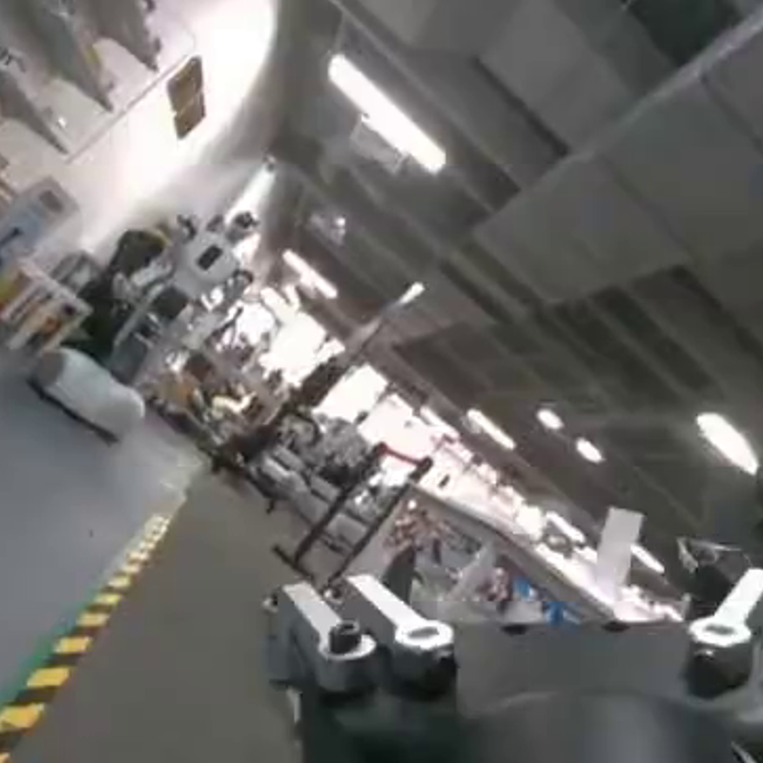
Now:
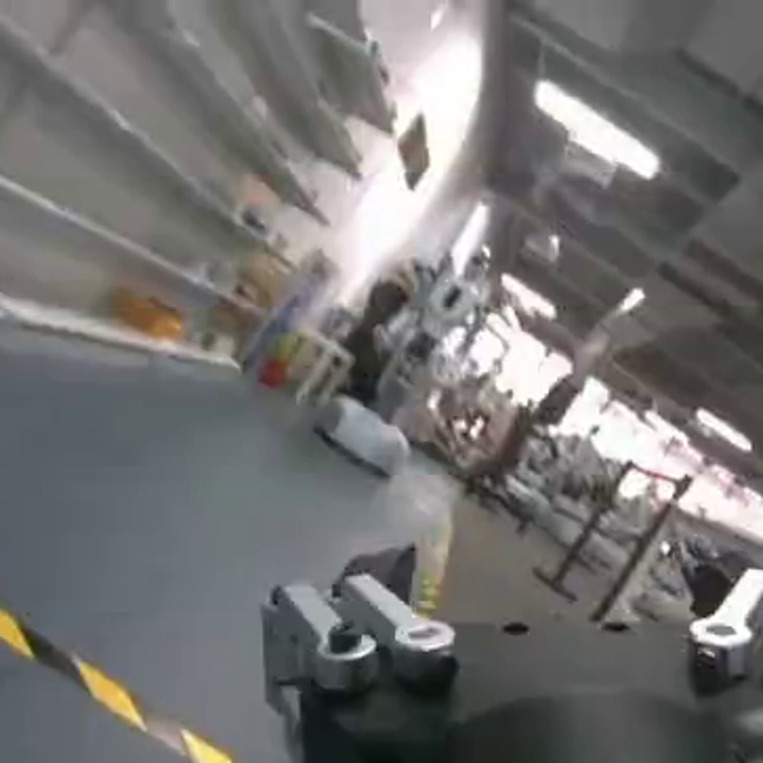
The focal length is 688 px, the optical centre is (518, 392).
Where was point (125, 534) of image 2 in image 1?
out of view
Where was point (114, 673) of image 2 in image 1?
out of view
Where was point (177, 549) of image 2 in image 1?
out of view
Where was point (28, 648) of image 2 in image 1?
out of view
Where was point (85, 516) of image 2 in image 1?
out of view
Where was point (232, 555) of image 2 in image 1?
out of view
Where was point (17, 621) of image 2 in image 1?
out of view
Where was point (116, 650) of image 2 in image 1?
out of view
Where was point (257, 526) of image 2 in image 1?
out of view
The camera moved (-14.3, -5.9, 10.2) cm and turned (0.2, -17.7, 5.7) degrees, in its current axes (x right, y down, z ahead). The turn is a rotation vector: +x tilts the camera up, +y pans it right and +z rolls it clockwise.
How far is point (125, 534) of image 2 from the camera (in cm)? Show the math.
Match in image 1: out of view, so can't triangulate
Estimated depth ≈ 135.7 cm
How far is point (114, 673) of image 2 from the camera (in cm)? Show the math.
Match in image 1: out of view, so can't triangulate
Estimated depth ≈ 96.4 cm
